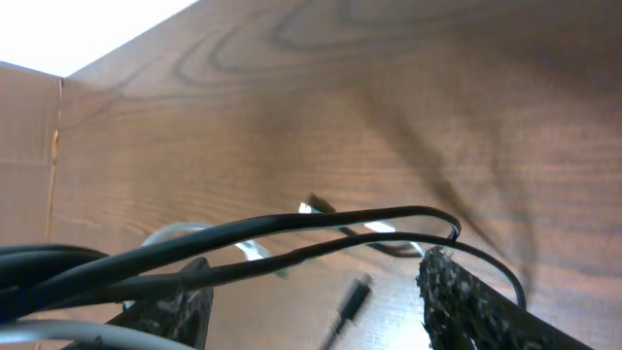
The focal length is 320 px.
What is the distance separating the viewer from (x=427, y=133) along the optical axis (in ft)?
0.83

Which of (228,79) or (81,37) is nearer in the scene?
(228,79)

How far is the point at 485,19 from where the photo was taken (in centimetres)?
23.2

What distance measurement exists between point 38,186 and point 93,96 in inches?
11.15

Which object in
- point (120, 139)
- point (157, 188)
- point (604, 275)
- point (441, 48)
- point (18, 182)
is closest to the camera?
point (604, 275)

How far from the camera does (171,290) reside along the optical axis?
7.4cm

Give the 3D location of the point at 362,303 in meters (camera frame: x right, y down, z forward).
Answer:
(0.047, 0.114, 0.274)

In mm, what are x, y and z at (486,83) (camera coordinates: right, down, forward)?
(130, -66, 229)

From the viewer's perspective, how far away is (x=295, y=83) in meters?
0.34

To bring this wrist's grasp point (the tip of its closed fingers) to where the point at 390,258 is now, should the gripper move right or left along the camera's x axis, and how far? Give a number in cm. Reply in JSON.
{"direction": "right", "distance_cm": 6.9}

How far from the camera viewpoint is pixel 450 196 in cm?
23.8

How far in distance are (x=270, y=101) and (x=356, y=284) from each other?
213 mm

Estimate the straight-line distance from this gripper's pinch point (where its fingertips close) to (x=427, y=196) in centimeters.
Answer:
18.1

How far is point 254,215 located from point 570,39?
0.31 m

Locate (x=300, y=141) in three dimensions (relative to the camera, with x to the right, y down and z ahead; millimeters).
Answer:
(-8, -33, 326)

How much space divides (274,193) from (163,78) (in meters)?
0.30

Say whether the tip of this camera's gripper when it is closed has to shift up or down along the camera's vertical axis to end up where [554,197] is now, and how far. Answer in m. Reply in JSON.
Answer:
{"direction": "up", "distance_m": 0.019}

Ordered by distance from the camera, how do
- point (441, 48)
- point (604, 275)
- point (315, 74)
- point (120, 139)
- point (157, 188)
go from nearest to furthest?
point (604, 275)
point (441, 48)
point (315, 74)
point (157, 188)
point (120, 139)

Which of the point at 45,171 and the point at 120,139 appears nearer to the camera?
the point at 120,139

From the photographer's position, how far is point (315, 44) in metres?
0.32

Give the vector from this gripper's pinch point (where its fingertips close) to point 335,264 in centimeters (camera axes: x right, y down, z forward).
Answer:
(2.6, 5.0, 19.7)

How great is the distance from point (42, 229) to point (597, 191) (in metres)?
0.99

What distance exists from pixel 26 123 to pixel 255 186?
2.330ft

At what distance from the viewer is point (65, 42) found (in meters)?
0.61

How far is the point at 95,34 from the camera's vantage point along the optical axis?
0.58 m

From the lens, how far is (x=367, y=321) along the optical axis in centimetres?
26.9

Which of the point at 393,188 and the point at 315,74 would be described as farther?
the point at 315,74
